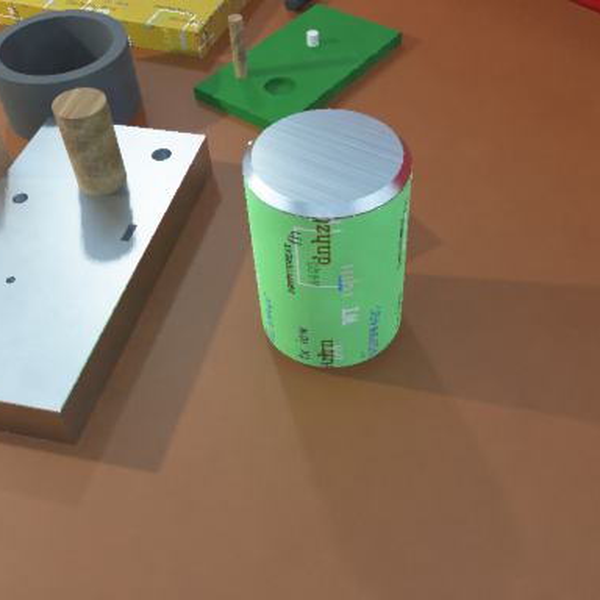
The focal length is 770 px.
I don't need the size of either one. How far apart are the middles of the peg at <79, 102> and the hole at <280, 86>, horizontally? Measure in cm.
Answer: approx. 15.7 centimetres
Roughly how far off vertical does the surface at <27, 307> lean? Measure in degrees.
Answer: approx. 90°
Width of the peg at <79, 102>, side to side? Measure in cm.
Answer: approx. 2.9 centimetres
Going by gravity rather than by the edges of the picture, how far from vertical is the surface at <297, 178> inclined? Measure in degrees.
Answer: approx. 90°
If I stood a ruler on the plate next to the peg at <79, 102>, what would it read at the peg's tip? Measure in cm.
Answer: approx. 5.3 centimetres
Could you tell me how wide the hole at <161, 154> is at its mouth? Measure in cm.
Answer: approx. 1.3 centimetres
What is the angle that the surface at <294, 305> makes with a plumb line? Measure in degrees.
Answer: approx. 0°
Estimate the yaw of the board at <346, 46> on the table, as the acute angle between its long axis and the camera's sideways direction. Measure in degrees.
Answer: approx. 52°
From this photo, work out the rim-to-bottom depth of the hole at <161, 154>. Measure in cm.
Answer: approx. 0.8 centimetres
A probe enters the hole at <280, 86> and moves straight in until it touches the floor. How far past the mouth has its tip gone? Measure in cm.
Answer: approx. 0.5 centimetres
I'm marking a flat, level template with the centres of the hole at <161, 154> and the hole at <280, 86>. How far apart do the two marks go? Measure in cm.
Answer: approx. 12.1 centimetres
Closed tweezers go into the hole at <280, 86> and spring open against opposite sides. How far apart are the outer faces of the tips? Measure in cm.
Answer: approx. 2.3 centimetres
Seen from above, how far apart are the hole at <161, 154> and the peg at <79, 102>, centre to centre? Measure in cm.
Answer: approx. 3.9 centimetres
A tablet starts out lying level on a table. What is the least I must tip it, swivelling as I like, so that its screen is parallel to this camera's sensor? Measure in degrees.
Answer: approx. 42°
